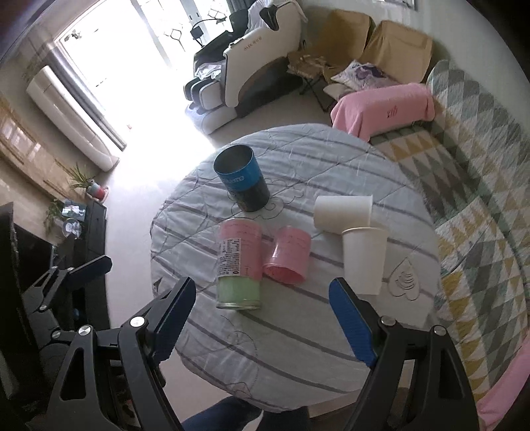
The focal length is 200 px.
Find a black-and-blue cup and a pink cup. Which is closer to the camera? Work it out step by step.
Black-and-blue cup: pixel (231, 159), depth ≈ 31.2 cm
Pink cup: pixel (288, 264), depth ≈ 26.1 cm
Compare the depths: 26.1 < 31.2
Answer: pink cup
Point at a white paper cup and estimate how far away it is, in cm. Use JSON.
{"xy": [363, 244], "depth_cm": 24.0}
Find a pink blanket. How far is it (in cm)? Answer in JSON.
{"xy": [365, 114], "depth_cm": 65.8}
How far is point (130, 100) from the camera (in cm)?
219.9
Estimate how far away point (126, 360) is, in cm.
4.6
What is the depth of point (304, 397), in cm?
22.0
